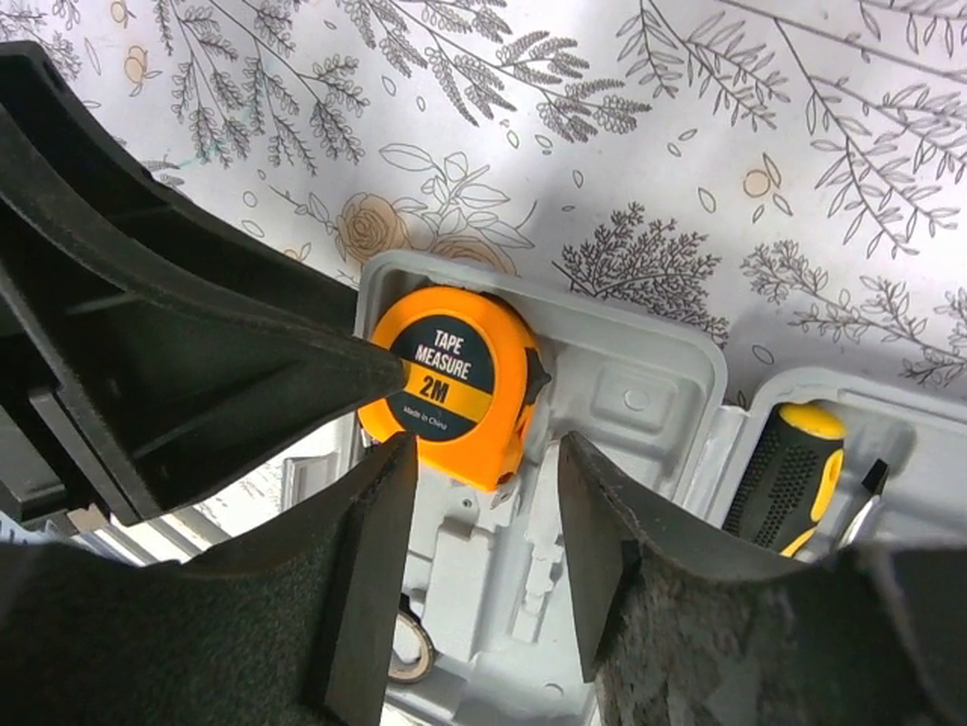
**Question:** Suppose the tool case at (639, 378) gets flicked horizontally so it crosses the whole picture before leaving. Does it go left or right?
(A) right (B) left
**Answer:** B

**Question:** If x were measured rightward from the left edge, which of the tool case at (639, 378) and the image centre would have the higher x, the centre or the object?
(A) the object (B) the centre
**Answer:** A

